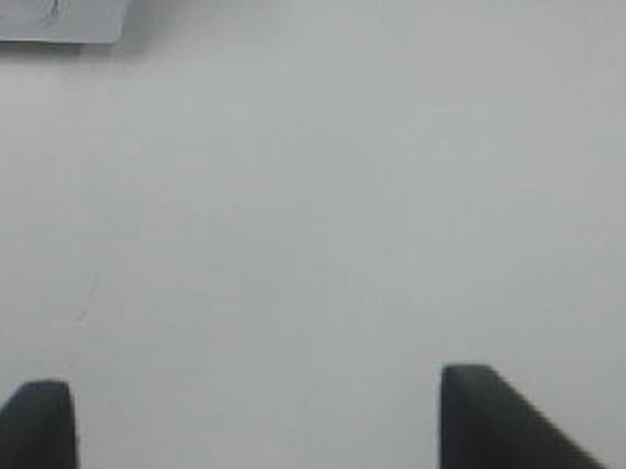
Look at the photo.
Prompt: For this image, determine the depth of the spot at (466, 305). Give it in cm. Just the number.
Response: 43.6

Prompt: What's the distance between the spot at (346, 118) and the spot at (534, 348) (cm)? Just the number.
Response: 14.2

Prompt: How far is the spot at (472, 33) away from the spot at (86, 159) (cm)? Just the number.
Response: 20.7

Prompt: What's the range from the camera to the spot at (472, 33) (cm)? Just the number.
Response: 54.5

